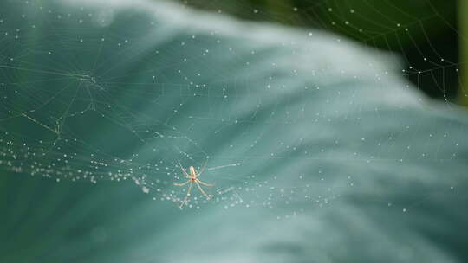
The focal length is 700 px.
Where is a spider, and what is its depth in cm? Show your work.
Position in the image: (192, 181)
Edges: (181, 207), (192, 166)
Size in pixels = sqrt((192 - 181)**2 + (207 - 166)**2) = 42 px
Real size ~ 1.7 cm
Depth = focal length * real size / size in pixels = 700 * 1.7 / 42 = 28.3 cm
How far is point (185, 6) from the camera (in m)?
0.259
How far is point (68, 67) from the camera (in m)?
0.269
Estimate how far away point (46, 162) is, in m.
0.293
